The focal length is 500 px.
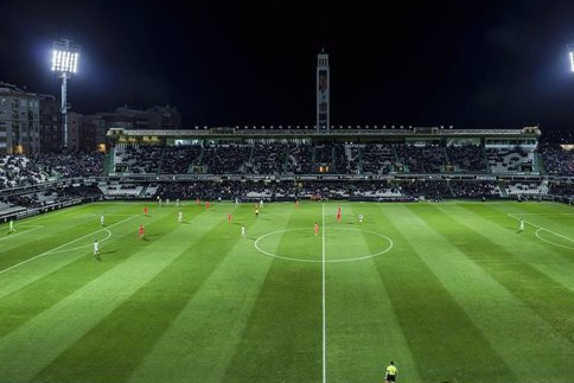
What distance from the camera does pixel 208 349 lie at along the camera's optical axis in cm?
1876

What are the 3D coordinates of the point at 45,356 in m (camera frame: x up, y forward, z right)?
(-5.78, 18.55, -8.45)

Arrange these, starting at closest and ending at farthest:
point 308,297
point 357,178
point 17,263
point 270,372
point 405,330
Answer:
point 270,372
point 405,330
point 308,297
point 17,263
point 357,178

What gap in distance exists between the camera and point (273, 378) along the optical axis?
16400 millimetres

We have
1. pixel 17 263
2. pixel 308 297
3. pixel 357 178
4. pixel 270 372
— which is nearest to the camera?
pixel 270 372

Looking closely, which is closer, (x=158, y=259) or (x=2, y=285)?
(x=2, y=285)

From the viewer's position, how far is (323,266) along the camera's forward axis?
30.9 m

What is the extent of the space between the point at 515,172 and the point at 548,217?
91.3 ft

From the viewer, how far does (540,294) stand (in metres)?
24.1

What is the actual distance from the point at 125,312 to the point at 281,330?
24.1ft

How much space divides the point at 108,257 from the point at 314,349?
19946 mm

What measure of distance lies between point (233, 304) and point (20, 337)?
8464 millimetres

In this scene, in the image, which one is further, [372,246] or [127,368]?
[372,246]

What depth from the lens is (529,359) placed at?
16961 mm

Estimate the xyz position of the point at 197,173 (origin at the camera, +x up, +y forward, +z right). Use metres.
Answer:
(2.85, 79.23, -13.92)

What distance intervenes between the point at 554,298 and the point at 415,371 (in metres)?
11.1

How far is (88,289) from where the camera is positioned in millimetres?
26428

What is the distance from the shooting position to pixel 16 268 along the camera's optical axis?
31533 mm

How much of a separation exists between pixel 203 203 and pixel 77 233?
78.3 feet

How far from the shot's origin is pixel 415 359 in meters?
17.4

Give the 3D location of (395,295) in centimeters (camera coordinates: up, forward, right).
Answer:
(-514, 2449, 537)

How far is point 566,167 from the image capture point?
74.1 metres

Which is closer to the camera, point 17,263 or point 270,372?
point 270,372
